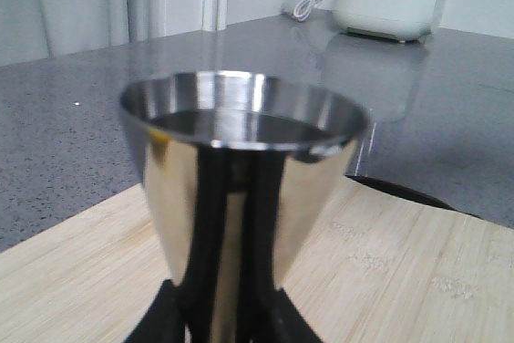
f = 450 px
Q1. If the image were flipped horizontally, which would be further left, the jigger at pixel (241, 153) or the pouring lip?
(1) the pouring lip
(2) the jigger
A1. (1) the pouring lip

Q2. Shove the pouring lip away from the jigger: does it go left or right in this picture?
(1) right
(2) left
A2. (1) right

